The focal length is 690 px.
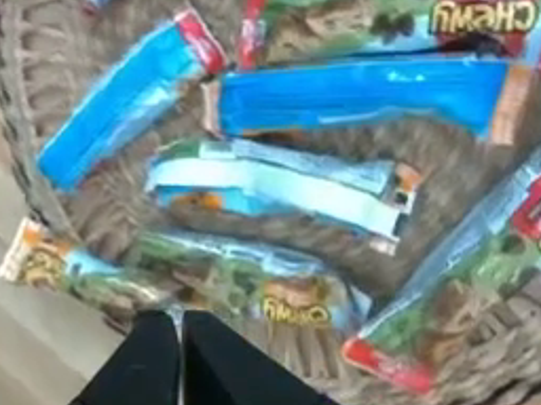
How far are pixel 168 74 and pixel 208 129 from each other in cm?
3.4

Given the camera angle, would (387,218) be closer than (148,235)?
Yes

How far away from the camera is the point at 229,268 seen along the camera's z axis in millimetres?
332

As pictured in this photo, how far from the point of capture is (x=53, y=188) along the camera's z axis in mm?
398

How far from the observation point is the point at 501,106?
0.270m

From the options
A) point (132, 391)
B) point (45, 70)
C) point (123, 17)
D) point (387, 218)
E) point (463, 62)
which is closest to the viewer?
point (132, 391)

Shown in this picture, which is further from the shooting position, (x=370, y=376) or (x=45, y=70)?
(x=45, y=70)

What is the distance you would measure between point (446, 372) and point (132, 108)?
188 millimetres

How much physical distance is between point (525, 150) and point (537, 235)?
3.9cm

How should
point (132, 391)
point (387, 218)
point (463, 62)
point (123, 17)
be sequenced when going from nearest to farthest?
point (132, 391) < point (463, 62) < point (387, 218) < point (123, 17)

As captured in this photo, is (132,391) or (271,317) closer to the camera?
(132,391)

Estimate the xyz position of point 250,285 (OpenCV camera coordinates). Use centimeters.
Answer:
(-1.1, 3.9, 32.9)

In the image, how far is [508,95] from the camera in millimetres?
268

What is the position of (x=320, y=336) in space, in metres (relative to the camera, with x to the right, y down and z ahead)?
(0.022, 0.064, 0.337)

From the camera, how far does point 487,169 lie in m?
0.293

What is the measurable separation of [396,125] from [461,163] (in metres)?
0.030

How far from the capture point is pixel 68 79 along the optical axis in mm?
378

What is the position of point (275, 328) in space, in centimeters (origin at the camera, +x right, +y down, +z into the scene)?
(0.1, 6.2, 34.6)

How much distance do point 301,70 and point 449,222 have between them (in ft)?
0.286

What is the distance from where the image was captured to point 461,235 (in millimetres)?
289

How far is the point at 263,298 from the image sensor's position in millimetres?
326

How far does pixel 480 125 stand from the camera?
0.271 metres
